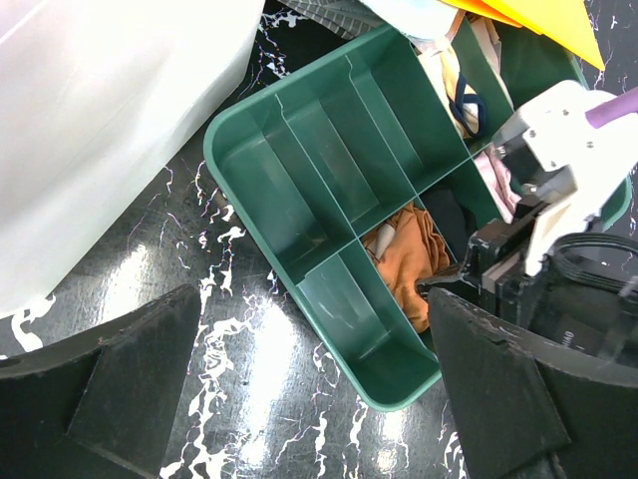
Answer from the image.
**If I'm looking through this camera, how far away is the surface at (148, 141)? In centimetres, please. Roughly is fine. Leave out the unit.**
23

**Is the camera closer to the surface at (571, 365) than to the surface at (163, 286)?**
Yes.

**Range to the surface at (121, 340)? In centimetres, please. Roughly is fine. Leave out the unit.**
9

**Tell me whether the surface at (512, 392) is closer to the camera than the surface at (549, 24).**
Yes.

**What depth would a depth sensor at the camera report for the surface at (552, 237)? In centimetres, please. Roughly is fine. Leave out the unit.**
19

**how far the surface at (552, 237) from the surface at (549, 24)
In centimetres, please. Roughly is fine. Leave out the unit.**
16

